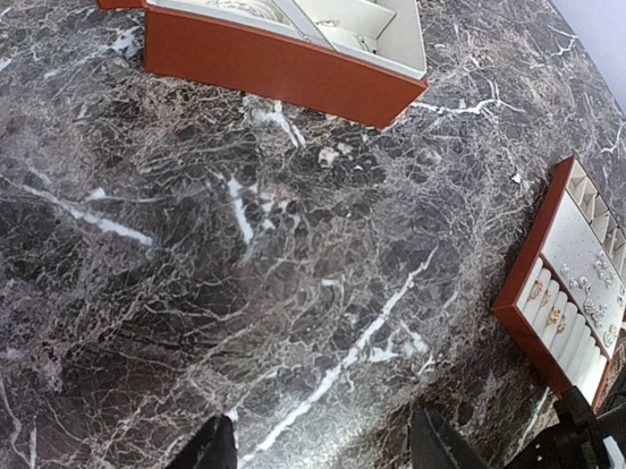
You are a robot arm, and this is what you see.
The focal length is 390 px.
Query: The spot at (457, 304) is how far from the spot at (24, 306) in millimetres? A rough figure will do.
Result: roughly 269 millimeters
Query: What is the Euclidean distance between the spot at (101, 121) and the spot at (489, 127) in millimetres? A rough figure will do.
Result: roughly 315 millimeters
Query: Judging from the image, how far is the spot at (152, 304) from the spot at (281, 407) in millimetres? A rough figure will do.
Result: roughly 88 millimeters
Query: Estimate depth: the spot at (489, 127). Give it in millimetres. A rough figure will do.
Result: roughly 324 millimeters
